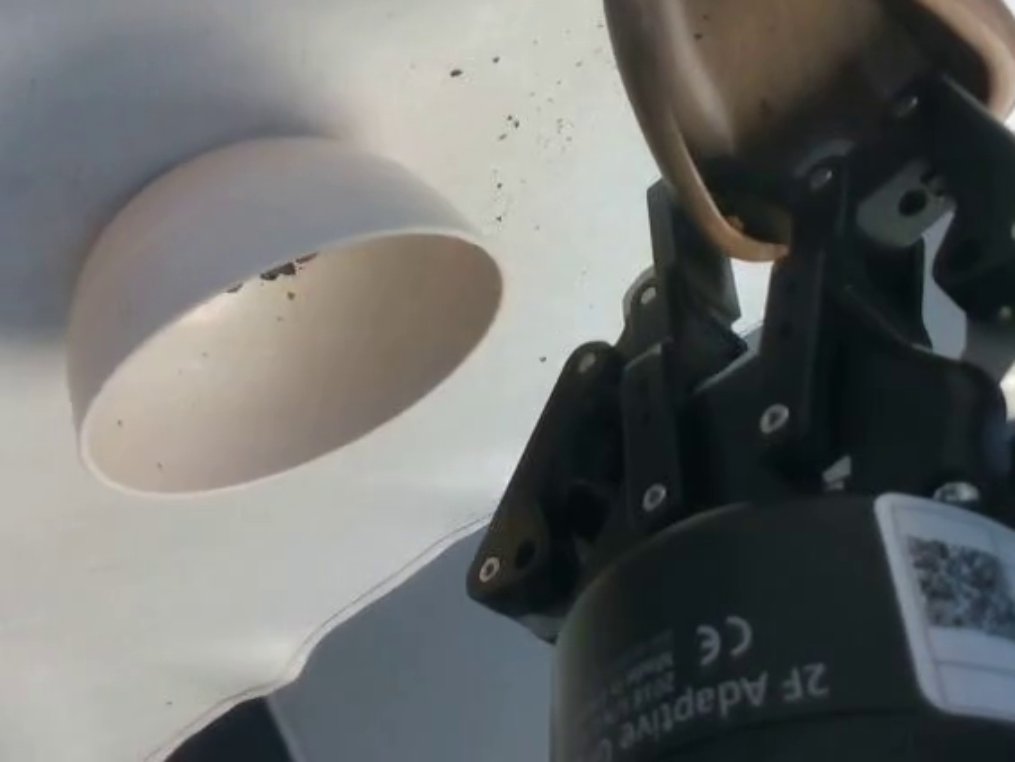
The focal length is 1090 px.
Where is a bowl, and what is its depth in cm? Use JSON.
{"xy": [288, 331], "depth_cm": 34.9}
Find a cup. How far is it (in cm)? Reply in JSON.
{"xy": [809, 27], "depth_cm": 19.6}
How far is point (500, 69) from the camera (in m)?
0.321
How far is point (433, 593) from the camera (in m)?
1.191
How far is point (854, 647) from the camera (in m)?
0.104
